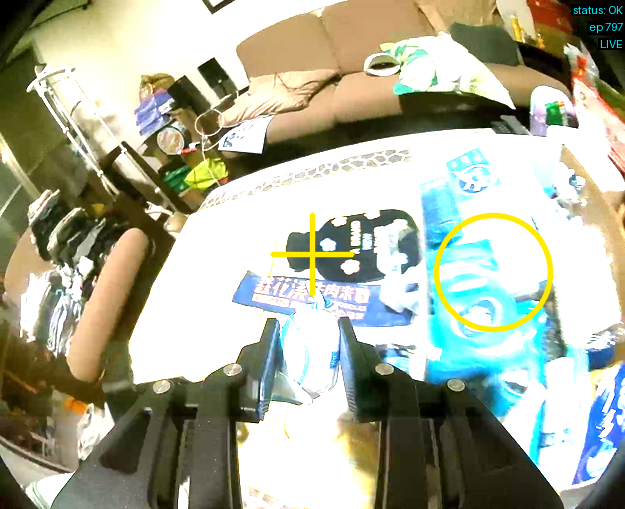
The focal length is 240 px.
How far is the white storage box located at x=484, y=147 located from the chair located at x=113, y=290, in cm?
114.1 cm
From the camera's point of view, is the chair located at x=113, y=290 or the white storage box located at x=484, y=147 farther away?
the chair
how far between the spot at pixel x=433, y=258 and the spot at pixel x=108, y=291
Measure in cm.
103.7 cm
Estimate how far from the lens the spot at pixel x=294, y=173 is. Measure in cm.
54.0 cm
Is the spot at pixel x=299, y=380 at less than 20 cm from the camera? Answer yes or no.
yes
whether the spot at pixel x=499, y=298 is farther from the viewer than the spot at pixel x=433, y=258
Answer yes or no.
no
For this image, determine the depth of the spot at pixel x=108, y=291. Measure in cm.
70.4 cm
